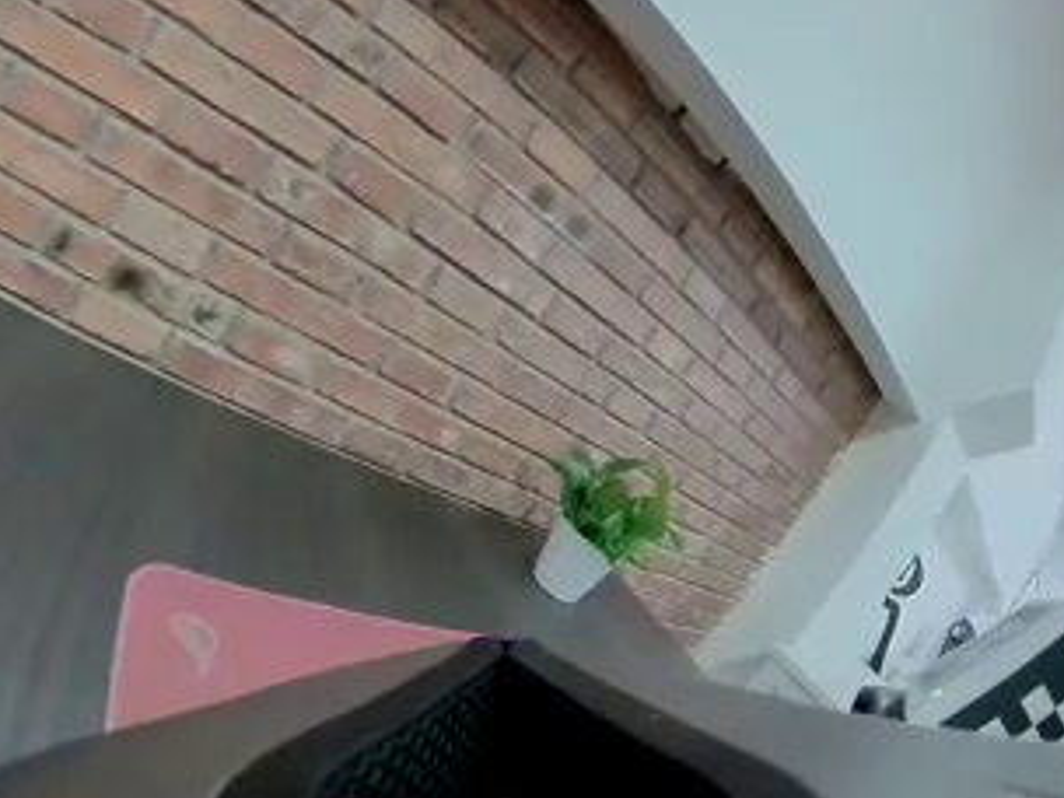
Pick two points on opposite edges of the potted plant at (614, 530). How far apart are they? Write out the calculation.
Real size ≈ 16.7 cm
Edge pixels: (555, 524), (677, 538)
Size in the image = √((677 − 555)² + (538 − 524)²) = 123 px
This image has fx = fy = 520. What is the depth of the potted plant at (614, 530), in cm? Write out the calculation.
Distance from the camera = focal length × real size ÷ size in the image = 520 × 16.7 ÷ 123 = 70.6 cm
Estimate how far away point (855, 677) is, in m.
1.216
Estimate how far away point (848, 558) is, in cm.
115.1
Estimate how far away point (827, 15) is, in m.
0.586
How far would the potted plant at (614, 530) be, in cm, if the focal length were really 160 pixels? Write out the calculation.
Distance from the camera = focal length × real size ÷ size in the image = 160 × 16.7 ÷ 123 = 21.7 cm
